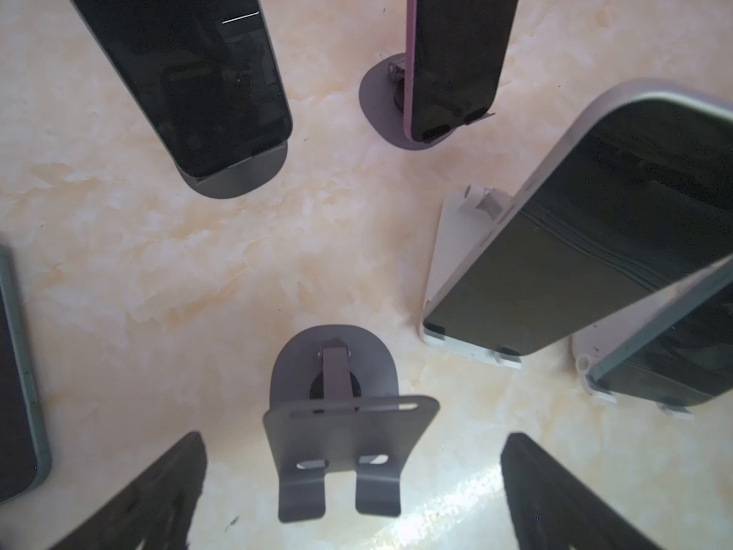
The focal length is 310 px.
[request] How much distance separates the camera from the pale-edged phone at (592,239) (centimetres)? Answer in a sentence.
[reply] The pale-edged phone at (592,239) sits about 11.5 cm away.
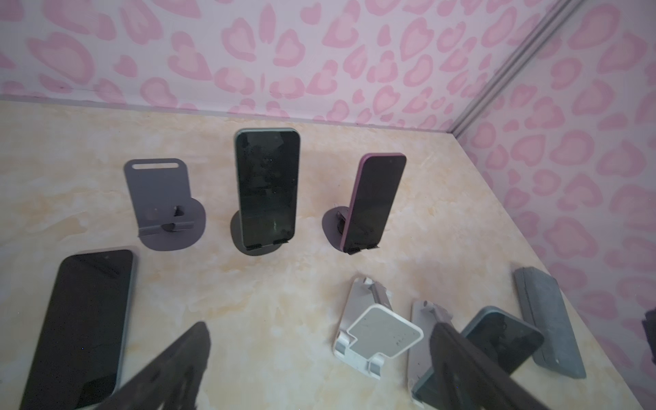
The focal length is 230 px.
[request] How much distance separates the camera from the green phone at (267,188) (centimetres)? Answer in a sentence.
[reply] The green phone at (267,188) sits about 26.9 cm away.
